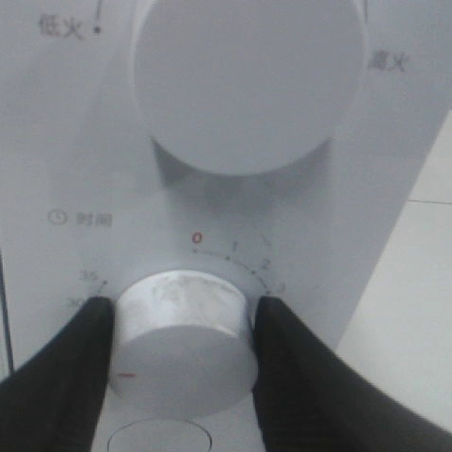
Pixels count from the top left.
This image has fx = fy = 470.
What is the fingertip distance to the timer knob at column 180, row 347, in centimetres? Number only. 1.6
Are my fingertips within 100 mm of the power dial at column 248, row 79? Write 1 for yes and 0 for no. 1
